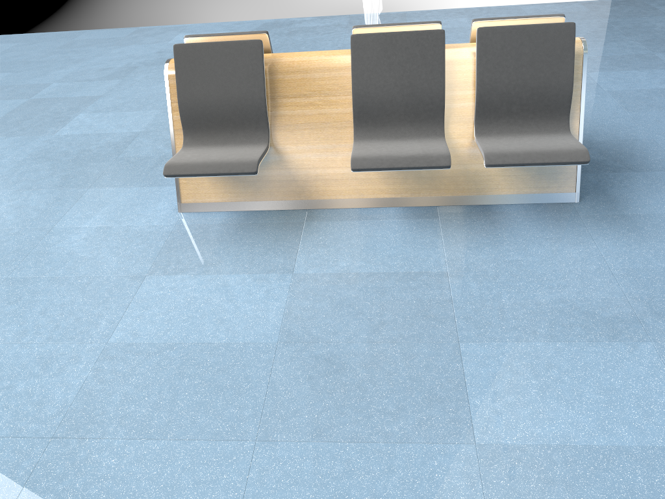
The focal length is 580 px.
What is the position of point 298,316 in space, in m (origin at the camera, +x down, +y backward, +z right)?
(0.29, -2.52, -0.15)

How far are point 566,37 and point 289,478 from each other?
249 centimetres

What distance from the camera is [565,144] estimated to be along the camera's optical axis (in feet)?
9.38

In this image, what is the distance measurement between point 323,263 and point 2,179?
101 inches

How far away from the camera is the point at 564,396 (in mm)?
2046

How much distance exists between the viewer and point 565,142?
9.48ft

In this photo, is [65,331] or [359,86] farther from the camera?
[359,86]

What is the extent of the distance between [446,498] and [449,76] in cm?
217

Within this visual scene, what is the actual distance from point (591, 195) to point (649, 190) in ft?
1.09

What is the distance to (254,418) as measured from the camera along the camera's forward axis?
2.06 meters

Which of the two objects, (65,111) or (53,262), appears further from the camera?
(65,111)

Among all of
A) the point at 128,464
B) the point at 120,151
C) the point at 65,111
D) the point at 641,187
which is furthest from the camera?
the point at 65,111

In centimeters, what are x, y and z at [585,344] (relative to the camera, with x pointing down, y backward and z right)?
(37, -225, 99)

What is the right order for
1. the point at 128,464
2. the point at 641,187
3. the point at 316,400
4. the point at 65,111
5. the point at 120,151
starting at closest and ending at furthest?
the point at 128,464 → the point at 316,400 → the point at 641,187 → the point at 120,151 → the point at 65,111

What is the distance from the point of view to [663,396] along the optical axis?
2014 millimetres

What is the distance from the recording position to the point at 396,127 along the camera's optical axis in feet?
10.3

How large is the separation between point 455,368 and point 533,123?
5.06 ft

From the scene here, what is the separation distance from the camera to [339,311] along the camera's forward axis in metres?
2.53

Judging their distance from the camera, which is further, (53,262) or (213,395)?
(53,262)

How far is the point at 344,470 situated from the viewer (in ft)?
6.08

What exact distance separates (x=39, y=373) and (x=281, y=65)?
1943 mm

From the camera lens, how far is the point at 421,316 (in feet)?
8.08

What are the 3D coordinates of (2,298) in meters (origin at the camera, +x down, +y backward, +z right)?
(0.24, -2.79, -1.59)
